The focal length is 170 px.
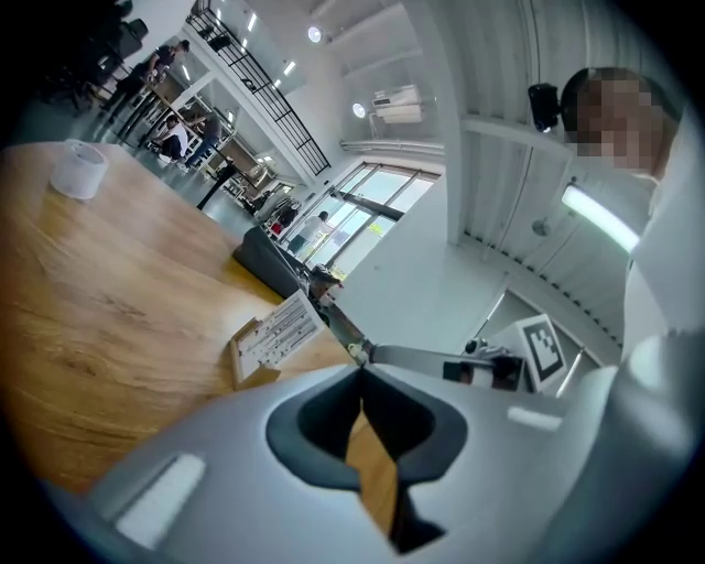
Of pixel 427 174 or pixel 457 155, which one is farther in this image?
pixel 427 174

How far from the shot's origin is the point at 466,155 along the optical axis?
129.4 cm

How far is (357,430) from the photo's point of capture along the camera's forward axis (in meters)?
0.263

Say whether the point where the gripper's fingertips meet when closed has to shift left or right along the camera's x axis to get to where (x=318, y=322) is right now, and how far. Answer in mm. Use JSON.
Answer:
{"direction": "left", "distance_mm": 55}

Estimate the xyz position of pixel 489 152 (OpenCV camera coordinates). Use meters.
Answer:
(1.389, -1.340, 1.180)

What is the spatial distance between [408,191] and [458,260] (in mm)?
2598

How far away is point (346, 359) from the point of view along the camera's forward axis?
1.778ft

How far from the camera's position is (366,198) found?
440.4 cm

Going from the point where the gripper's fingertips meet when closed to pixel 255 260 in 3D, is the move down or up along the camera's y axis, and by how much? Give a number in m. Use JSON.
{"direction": "up", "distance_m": 0.123}

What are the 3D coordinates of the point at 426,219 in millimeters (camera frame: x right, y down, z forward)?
(1387, -1205, 2998)

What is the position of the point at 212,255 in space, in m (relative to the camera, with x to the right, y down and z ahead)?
(-0.393, -0.072, 0.369)

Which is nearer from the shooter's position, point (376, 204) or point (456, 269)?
point (456, 269)

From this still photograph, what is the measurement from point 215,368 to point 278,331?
3.99 inches

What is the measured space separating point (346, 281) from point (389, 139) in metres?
4.788

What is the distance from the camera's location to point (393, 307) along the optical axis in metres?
2.641

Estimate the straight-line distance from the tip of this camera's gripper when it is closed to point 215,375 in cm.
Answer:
20.3

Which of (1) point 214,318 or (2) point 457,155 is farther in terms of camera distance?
(2) point 457,155

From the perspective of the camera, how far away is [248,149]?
13.615ft

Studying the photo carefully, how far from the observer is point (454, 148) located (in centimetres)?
125.4

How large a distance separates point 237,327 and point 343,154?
7129mm

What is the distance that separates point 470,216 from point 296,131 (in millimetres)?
5621

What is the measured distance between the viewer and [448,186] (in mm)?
1747

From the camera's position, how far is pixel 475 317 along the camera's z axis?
6.910 feet

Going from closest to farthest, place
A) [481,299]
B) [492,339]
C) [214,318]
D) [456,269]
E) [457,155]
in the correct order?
[492,339], [214,318], [457,155], [481,299], [456,269]

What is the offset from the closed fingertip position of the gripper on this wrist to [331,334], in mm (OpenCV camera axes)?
(-108, 161, 538)

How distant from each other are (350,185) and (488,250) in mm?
4369

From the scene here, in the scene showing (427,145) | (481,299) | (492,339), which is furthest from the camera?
(427,145)
